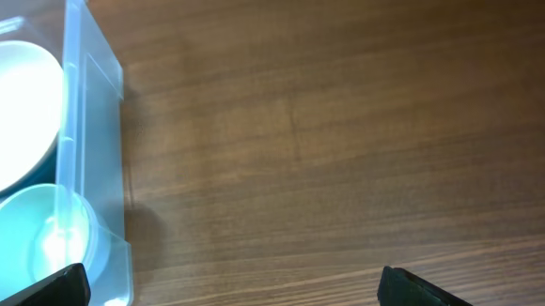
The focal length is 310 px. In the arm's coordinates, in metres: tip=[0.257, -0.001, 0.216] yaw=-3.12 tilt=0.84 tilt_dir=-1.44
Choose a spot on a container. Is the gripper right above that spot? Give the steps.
Container: pixel (53, 23)
Going straight down, the gripper lands at: (270, 291)
Gap right in the picture: about -0.255 m
Gap up in the picture: about 0.306 m
Picture right, in the arm's axes = (cos(yaw), sin(yaw)) = (cos(-3.12), sin(-3.12)) = (-1.000, -0.022)
Picture up, in the arm's axes = (-sin(yaw), cos(yaw)) = (0.022, -1.000)
Move = gap right * picture right + gap up * picture up = -0.255 * (-1.000, -0.022) + 0.306 * (0.022, -1.000) = (0.262, -0.300) m
New position = tip + move = (0.257, -0.001) + (0.262, -0.300) = (0.519, -0.301) m
Distance to move = sqrt(0.262^2 + (-0.300)^2) = 0.398 m
Lined up (within 0.02 m)? 0.398 >= 0.02, so no
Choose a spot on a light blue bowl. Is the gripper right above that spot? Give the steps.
Light blue bowl: pixel (25, 248)
Going straight down, the gripper lands at: (270, 291)
Gap right in the picture: about -0.251 m
Gap up in the picture: about 0.039 m
Picture right, in the arm's axes = (cos(yaw), sin(yaw)) = (cos(-3.12), sin(-3.12)) = (-1.000, -0.022)
Picture up, in the arm's axes = (-sin(yaw), cos(yaw)) = (0.022, -1.000)
Move = gap right * picture right + gap up * picture up = -0.251 * (-1.000, -0.022) + 0.039 * (0.022, -1.000) = (0.252, -0.033) m
New position = tip + move = (0.257, -0.001) + (0.252, -0.033) = (0.509, -0.034) m
Distance to move = sqrt(0.252^2 + (-0.033)^2) = 0.254 m
Lined up (within 0.02 m)? 0.254 >= 0.02, so no
